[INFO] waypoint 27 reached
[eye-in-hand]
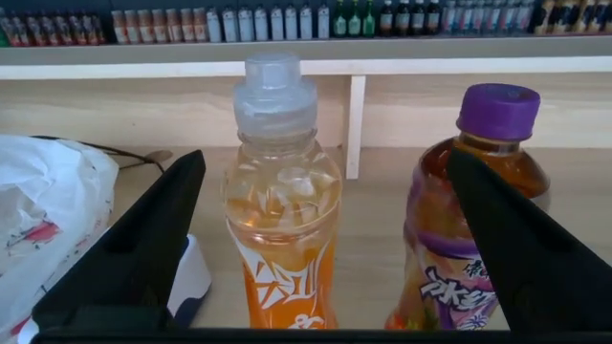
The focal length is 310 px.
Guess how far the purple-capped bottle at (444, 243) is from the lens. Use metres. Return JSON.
{"result_m": 0.151}
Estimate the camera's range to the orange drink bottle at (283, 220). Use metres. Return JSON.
{"result_m": 0.146}
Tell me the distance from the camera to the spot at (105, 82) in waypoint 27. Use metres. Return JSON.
{"result_m": 0.529}
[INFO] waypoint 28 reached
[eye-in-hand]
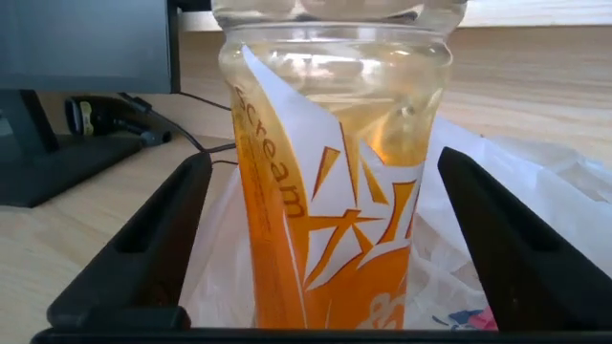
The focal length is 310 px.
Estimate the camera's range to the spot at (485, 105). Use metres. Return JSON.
{"result_m": 0.346}
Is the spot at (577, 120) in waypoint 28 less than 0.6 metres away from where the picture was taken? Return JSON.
{"result": true}
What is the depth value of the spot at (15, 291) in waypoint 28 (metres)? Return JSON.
{"result_m": 0.218}
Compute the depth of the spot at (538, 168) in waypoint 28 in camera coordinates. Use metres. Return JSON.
{"result_m": 0.215}
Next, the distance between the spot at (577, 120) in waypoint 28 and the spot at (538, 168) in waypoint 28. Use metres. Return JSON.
{"result_m": 0.168}
